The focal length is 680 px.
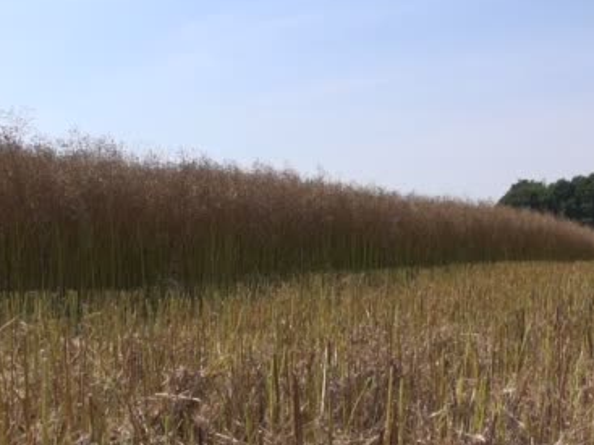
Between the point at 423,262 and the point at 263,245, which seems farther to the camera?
the point at 423,262

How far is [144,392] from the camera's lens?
7.86ft

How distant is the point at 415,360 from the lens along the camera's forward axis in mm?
2895

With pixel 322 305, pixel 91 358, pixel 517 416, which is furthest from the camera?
pixel 322 305

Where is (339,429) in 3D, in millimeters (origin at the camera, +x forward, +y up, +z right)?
(2246, -685, 139)

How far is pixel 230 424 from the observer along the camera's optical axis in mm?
2251

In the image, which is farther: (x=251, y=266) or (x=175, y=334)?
(x=251, y=266)

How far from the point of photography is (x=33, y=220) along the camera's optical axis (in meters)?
5.91

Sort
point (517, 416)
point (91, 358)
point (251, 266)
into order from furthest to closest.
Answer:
point (251, 266) > point (91, 358) > point (517, 416)

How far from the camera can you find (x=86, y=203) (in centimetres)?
641

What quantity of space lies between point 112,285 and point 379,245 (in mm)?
4993

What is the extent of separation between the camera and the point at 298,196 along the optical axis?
9143 millimetres

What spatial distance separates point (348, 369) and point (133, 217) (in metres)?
4.46

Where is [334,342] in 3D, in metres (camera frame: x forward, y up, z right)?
(3.14, -0.55, 0.17)

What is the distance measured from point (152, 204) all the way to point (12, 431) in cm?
500

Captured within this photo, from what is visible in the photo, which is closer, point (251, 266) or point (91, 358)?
point (91, 358)

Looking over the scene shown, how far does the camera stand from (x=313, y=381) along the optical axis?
8.27 ft

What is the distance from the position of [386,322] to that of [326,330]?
0.37m

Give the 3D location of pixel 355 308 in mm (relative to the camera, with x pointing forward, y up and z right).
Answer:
(4438, -558, 377)

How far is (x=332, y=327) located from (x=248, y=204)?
15.4 ft

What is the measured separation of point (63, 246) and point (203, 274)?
163cm

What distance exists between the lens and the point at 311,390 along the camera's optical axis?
2497 millimetres

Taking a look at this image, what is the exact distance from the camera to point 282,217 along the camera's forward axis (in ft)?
28.4
